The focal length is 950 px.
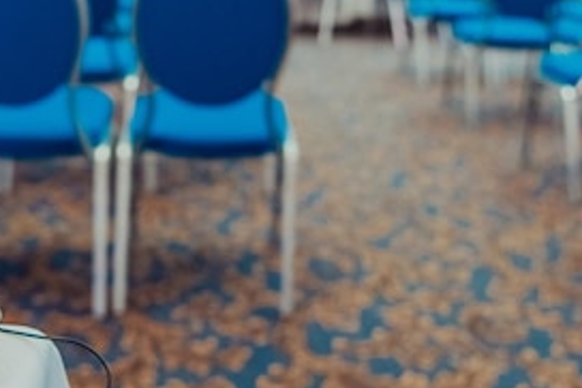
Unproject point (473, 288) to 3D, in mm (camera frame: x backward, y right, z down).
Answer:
(-2904, 539, 276)

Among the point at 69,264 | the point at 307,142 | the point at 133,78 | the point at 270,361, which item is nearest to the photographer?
the point at 270,361

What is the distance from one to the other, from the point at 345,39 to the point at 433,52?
0.89 meters

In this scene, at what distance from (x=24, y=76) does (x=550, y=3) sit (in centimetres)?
307

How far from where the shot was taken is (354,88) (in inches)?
234

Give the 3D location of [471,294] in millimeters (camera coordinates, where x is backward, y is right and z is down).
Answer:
(-2859, 524, 290)

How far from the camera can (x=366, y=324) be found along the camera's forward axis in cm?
262

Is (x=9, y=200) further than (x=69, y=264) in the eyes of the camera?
Yes

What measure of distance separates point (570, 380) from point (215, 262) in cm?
112

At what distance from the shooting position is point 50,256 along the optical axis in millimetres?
2988

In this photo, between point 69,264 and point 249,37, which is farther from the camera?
point 69,264

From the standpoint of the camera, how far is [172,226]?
330cm

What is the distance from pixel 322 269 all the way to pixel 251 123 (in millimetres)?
599

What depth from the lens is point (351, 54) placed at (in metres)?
7.28

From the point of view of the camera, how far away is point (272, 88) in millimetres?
2586

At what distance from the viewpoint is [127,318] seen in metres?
2.59

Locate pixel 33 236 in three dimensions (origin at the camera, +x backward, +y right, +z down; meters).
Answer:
(-3.13, -0.86, 0.14)

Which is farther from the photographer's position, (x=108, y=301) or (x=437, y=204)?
(x=437, y=204)

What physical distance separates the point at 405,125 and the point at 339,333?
2586mm

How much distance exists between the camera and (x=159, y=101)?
278 centimetres

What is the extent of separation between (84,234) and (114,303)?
0.64 metres

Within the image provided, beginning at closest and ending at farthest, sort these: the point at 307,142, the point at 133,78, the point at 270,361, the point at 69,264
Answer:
the point at 270,361 < the point at 69,264 < the point at 133,78 < the point at 307,142

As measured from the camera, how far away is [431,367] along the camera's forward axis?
2.41 meters
